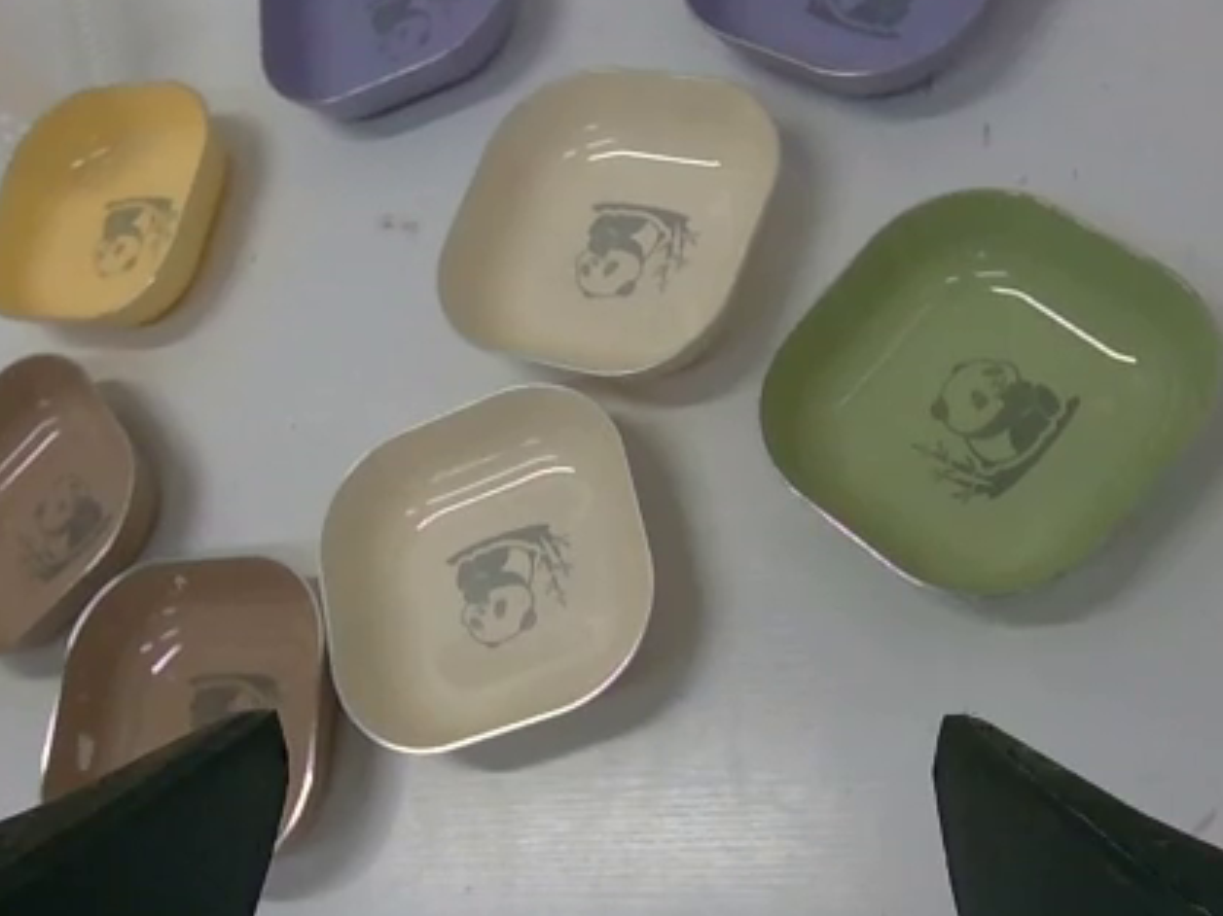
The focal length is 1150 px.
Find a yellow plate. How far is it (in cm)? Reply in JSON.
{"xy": [106, 205], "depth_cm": 64.9}
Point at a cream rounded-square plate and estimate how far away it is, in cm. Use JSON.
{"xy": [488, 564], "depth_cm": 49.9}
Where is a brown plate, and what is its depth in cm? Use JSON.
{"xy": [27, 503], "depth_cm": 60.5}
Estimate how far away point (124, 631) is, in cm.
53.2
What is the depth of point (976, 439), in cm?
44.0
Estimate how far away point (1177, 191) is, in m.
0.442
